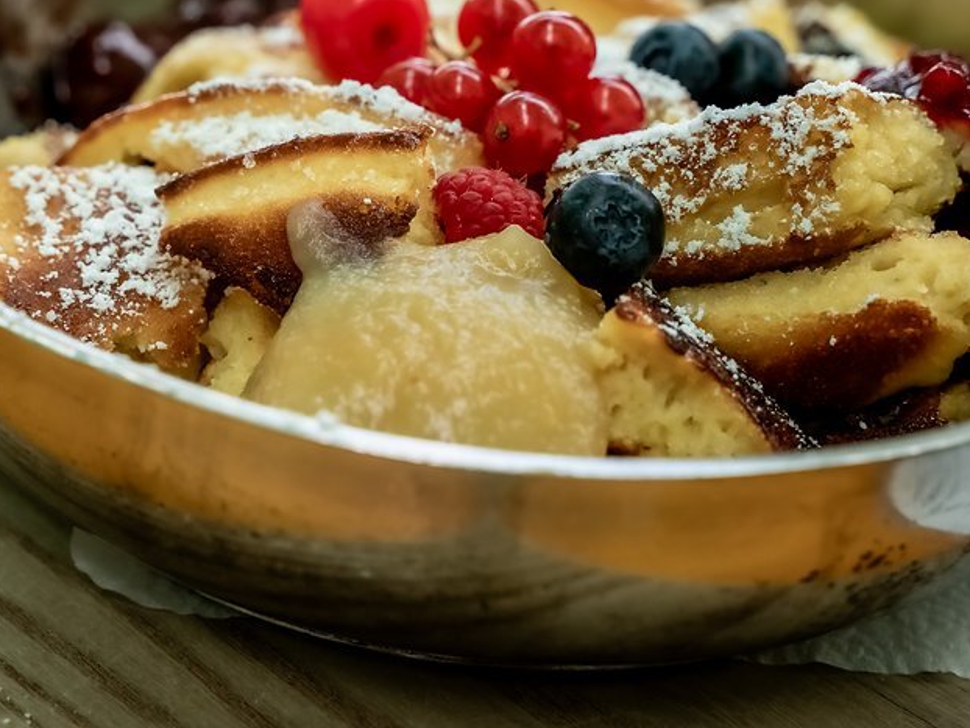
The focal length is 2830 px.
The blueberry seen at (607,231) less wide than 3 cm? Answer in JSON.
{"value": true}
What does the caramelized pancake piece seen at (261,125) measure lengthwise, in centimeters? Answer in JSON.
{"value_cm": 5.7}
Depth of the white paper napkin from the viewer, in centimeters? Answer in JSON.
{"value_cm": 38.3}
